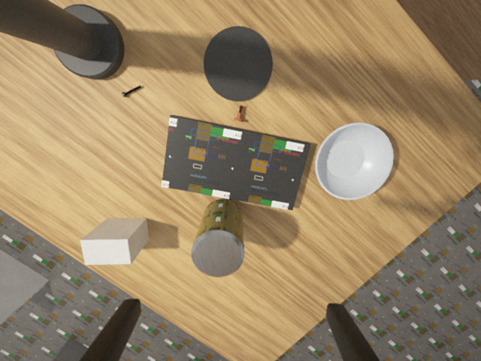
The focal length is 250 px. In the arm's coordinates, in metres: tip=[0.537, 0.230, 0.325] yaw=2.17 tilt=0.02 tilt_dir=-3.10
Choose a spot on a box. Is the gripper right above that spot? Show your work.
Box: at (233, 162)
Going straight down, the gripper lands at: (235, 169)
Gap right in the image ~ -0.004 m
Gap up in the image ~ 0.010 m
Image right, in the arm's axes = (cos(yaw), sin(yaw)) = (cos(2.17), sin(2.17)) = (-0.564, 0.826)
Image up, in the arm's axes = (-sin(yaw), cos(yaw)) = (-0.826, -0.564)
Move = gap right * image right + gap up * image up = -0.004 * (-0.564, 0.826) + 0.010 * (-0.826, -0.564) = (-0.006, -0.009) m
Goal = tip + move = (0.537, 0.230) + (-0.006, -0.009) = (0.531, 0.221) m
Distance to move = sqrt((-0.006)**2 + (-0.009)**2) = 0.011 m
Lined up (within 0.02 m)? 0.011 < 0.02, so yes
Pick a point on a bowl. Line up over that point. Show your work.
Bowl: at (354, 161)
Going straight down, the gripper lands at: (235, 169)
Gap right in the image ~ 0.189 m
Gap up in the image ~ 0.015 m
Image right, in the arm's axes = (cos(yaw), sin(yaw)) = (cos(2.17), sin(2.17)) = (-0.564, 0.826)
Image up, in the arm's axes = (-sin(yaw), cos(yaw)) = (-0.826, -0.564)
Move = gap right * image right + gap up * image up = 0.189 * (-0.564, 0.826) + 0.015 * (-0.826, -0.564) = (-0.119, 0.148) m
Goal = tip + move = (0.537, 0.230) + (-0.119, 0.148) = (0.418, 0.378) m
Distance to move = sqrt((-0.119)**2 + 0.148**2) = 0.190 m
Lined up already (within 0.02 m)? 0.190 >= 0.02, so no
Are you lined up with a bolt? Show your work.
Bolt: at (239, 115)
Going straight down, the gripper lands at: (235, 169)
Gap right in the image ~ 0.003 m
Gap up in the image ~ 0.080 m
Image right, in the arm's axes = (cos(yaw), sin(yaw)) = (cos(2.17), sin(2.17)) = (-0.564, 0.826)
Image up, in the arm's axes = (-sin(yaw), cos(yaw)) = (-0.826, -0.564)
Move = gap right * image right + gap up * image up = 0.003 * (-0.564, 0.826) + 0.080 * (-0.826, -0.564) = (-0.068, -0.043) m
Goal = tip + move = (0.537, 0.230) + (-0.068, -0.043) = (0.469, 0.187) m
Distance to move = sqrt((-0.068)**2 + (-0.043)**2) = 0.080 m
Lined up (within 0.02 m)? 0.080 >= 0.02, so no
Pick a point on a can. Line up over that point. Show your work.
Can: at (219, 240)
Going straight down, the gripper lands at: (235, 169)
Gap right in the image ~ -0.017 m
Gap up in the image ~ -0.064 m
Image right, in the arm's axes = (cos(yaw), sin(yaw)) = (cos(2.17), sin(2.17)) = (-0.564, 0.826)
Image up, in the arm's axes = (-sin(yaw), cos(yaw)) = (-0.826, -0.564)
Move = gap right * image right + gap up * image up = -0.017 * (-0.564, 0.826) + (-0.064) * (-0.826, -0.564) = (0.062, 0.022) m
Goal = tip + move = (0.537, 0.230) + (0.062, 0.022) = (0.599, 0.252) m
Distance to move = sqrt(0.062**2 + 0.022**2) = 0.066 m
Lined up already (within 0.02 m)? 0.066 >= 0.02, so no
